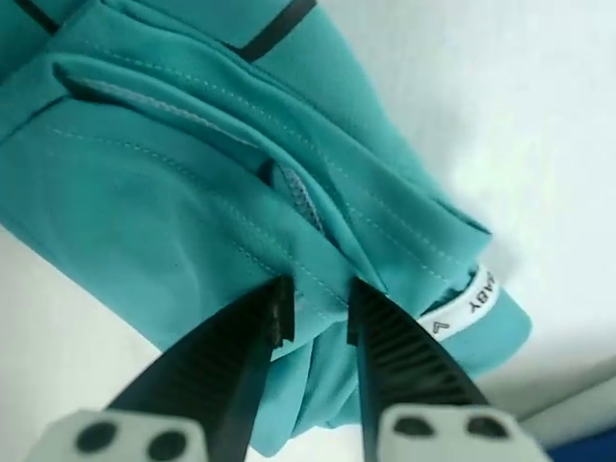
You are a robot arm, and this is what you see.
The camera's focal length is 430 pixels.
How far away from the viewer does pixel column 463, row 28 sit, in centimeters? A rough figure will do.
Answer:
11 centimeters
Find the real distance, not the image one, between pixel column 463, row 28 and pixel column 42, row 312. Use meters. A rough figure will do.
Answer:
0.17 meters
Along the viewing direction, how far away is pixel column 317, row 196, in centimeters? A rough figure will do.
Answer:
12 centimeters
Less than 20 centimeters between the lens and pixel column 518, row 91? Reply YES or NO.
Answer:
YES
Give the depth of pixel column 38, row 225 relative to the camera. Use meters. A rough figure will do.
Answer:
0.13 meters
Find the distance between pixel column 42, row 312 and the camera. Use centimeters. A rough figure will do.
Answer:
16 centimeters
